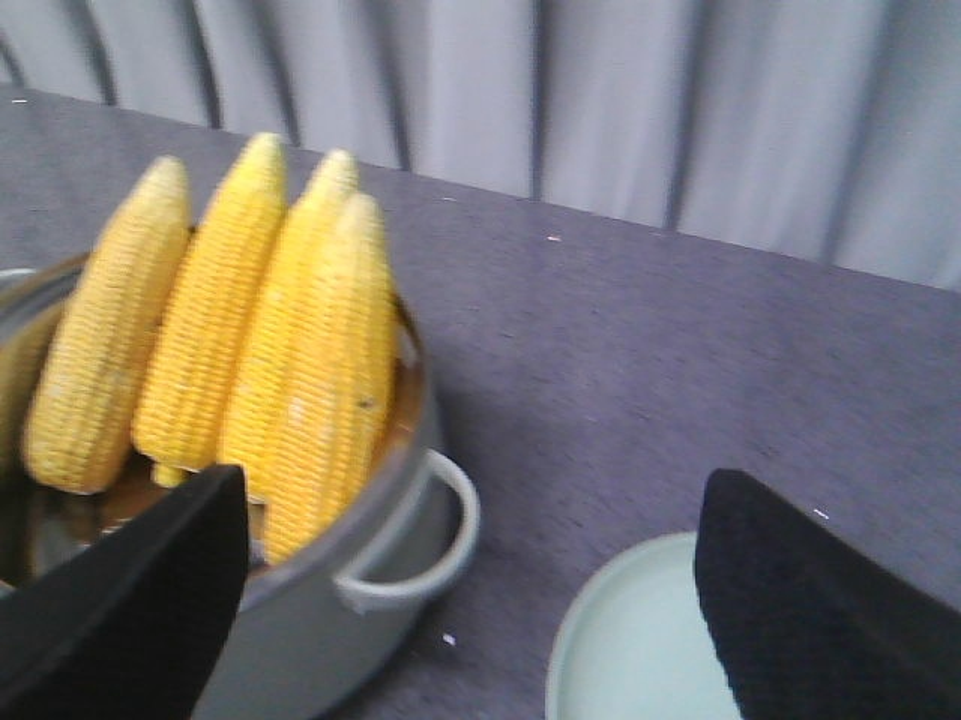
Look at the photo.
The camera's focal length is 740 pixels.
### Do you know how far the fingertips are from the green plate near (x=632, y=659)? Roughly is fine. Answer in a sentence.
The gap is 31 cm.

### If the hand keeps moving straight where it points, how far until the fingertips are level with the corn near (x=81, y=411)? Roughly is fine. Tell me briefly.
Approx. 24 cm.

### What direction, left or right, puts the gripper in line with the corn near (x=81, y=411)? Tell me briefly.
Left!

